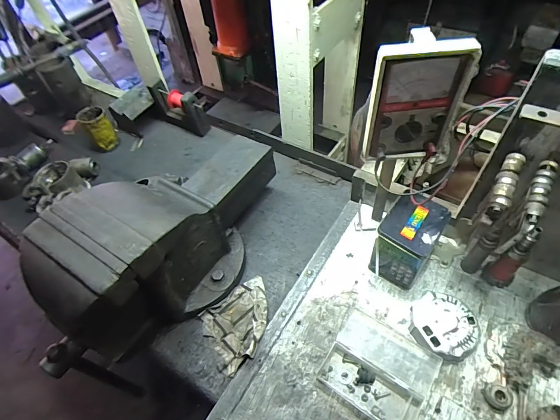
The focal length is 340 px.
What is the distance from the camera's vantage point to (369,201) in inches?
30.89

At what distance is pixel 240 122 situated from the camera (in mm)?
1356

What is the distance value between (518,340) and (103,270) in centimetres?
64.5

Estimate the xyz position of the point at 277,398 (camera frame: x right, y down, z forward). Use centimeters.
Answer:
(-0.5, 31.8, 56.7)

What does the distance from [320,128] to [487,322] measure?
0.954 meters

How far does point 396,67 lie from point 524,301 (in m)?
0.506

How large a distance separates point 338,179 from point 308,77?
0.276 meters

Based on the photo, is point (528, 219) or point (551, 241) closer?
point (528, 219)

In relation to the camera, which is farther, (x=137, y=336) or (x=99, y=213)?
(x=137, y=336)

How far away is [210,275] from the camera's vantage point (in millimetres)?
708

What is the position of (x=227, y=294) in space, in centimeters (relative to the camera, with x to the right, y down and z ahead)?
(-10.9, 17.8, 70.6)

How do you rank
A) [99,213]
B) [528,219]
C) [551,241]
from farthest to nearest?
[551,241] → [99,213] → [528,219]

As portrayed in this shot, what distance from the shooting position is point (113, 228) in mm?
507

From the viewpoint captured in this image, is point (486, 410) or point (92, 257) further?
point (486, 410)

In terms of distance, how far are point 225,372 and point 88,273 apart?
12.43 inches

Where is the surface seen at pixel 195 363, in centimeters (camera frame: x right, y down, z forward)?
(-15.9, 28.8, 63.1)

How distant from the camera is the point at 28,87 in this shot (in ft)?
3.410

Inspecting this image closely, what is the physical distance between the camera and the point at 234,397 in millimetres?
578

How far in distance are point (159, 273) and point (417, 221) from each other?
0.449 meters

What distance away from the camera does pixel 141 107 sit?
100.5 cm

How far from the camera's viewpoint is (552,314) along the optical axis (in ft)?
1.782

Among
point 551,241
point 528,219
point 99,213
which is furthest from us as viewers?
point 551,241

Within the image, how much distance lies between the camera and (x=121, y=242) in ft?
1.615
